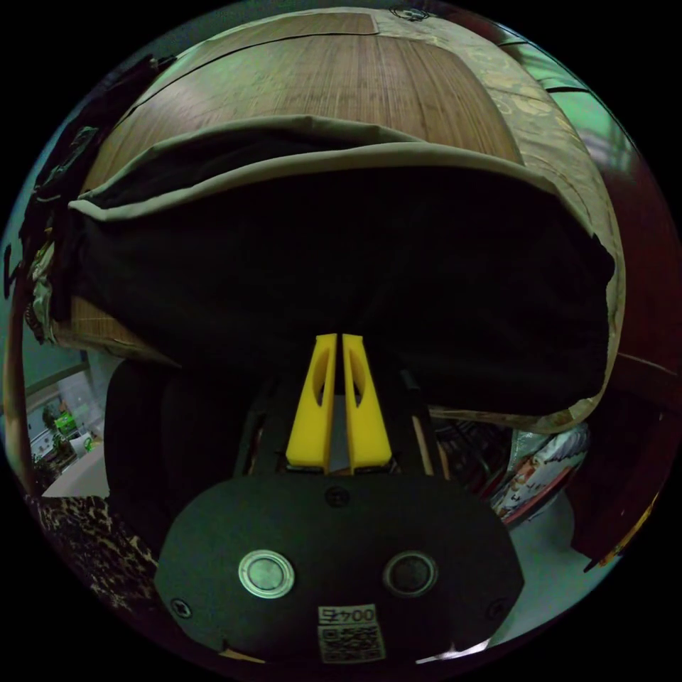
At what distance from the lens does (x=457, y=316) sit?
173 millimetres

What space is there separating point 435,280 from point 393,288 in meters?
0.040

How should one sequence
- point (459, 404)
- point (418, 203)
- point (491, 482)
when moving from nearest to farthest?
1. point (418, 203)
2. point (459, 404)
3. point (491, 482)

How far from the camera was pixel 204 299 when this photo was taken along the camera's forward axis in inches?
7.13

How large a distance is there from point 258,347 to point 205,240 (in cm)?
13.9

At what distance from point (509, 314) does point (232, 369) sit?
0.992 feet

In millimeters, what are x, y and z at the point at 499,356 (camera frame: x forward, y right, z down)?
(174, 166, 9)

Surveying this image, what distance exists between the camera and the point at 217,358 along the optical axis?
0.642 feet

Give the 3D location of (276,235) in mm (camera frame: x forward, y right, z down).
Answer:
(169, -65, -109)

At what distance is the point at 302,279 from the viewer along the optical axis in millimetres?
179

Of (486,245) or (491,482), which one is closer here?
(486,245)

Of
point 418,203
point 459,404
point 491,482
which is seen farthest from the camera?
point 491,482

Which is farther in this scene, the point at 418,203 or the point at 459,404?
the point at 459,404

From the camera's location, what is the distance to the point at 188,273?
0.178 meters

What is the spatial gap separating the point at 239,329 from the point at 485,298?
248 mm

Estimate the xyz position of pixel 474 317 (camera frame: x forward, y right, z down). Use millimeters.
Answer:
(170, 129, -31)

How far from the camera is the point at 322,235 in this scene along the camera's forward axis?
16.6 cm

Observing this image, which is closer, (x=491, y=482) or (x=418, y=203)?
(x=418, y=203)

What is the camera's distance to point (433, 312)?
0.577ft

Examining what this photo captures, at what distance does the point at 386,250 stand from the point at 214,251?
0.586 feet

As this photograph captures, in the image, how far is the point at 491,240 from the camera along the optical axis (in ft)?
0.468

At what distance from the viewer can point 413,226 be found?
6.00 inches

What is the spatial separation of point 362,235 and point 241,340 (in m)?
0.154
